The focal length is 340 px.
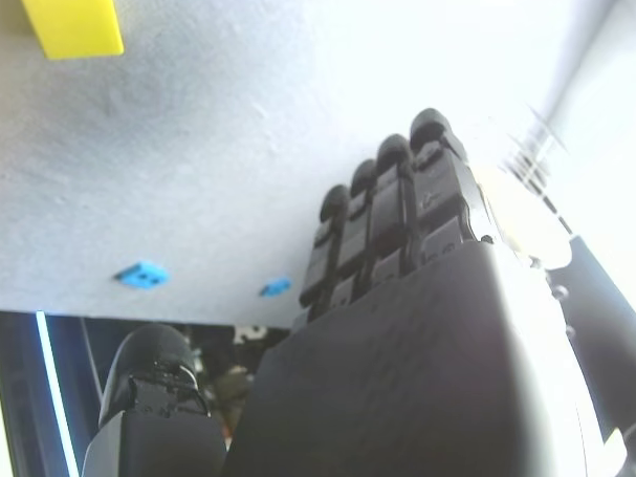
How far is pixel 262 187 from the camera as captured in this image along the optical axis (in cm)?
31.7

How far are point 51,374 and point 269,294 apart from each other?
33.6 cm

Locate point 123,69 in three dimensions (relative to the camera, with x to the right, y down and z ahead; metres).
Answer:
(-0.096, -0.083, 0.176)

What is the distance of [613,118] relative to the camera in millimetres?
399

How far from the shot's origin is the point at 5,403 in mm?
448

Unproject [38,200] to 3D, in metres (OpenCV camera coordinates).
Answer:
(-0.172, -0.023, 0.220)

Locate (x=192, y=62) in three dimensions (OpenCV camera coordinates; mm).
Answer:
(-67, -94, 190)

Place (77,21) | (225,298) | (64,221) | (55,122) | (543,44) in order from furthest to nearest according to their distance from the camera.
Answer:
1. (225,298)
2. (543,44)
3. (64,221)
4. (55,122)
5. (77,21)

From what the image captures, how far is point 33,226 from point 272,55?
0.193 meters

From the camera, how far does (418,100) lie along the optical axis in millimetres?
313

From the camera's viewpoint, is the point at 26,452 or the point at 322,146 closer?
the point at 322,146

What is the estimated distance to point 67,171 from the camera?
0.212 metres

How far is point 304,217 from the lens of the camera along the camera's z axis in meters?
0.406

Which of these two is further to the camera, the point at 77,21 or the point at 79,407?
the point at 79,407

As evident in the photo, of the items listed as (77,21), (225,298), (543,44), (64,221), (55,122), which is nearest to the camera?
(77,21)

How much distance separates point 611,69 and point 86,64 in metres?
0.485

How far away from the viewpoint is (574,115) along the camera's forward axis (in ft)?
1.466

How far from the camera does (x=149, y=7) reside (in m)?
0.159

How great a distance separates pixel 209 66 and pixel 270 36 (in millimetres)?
38

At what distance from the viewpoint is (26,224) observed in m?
0.232

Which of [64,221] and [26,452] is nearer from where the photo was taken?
[64,221]

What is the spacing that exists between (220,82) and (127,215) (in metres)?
0.129

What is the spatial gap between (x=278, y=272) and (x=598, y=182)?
0.490 metres
